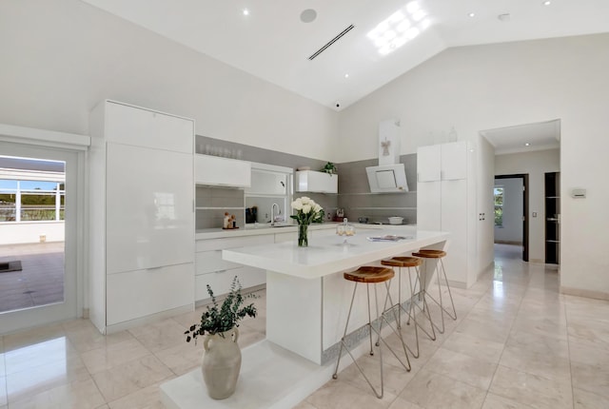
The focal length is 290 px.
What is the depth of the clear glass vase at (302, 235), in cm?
237.0
